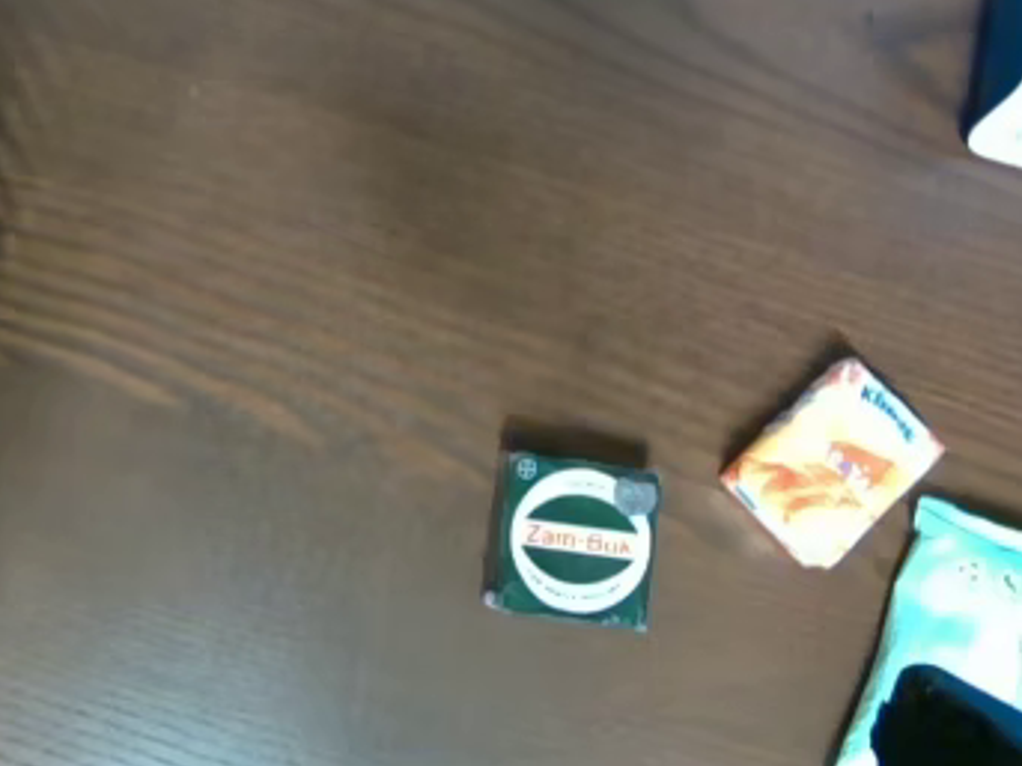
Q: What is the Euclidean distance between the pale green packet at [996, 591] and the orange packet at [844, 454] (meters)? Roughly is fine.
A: Straight line: 0.08 meters.
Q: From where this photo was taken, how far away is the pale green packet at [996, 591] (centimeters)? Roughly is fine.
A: I'd say 39 centimeters.
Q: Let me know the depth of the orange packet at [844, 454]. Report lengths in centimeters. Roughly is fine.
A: About 39 centimeters from the camera.
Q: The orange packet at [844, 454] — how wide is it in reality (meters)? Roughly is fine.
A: Just about 0.08 meters.
